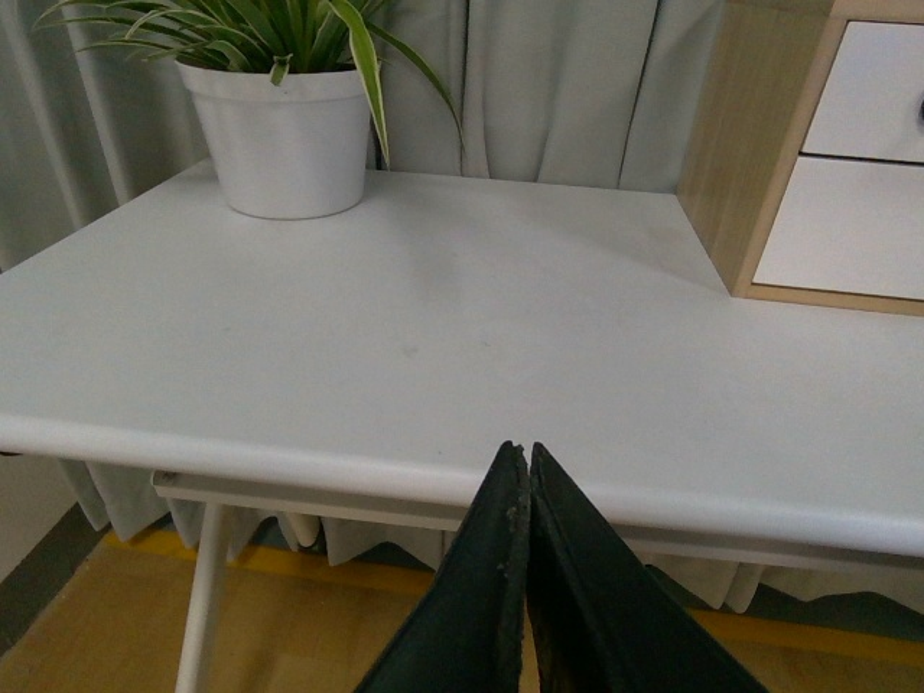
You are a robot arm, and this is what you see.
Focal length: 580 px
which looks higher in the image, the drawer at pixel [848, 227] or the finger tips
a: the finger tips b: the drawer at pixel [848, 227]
b
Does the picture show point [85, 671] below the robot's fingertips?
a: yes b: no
a
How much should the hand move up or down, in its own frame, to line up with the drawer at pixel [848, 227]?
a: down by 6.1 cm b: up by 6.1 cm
a
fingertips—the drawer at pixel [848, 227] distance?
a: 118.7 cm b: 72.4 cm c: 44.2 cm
c
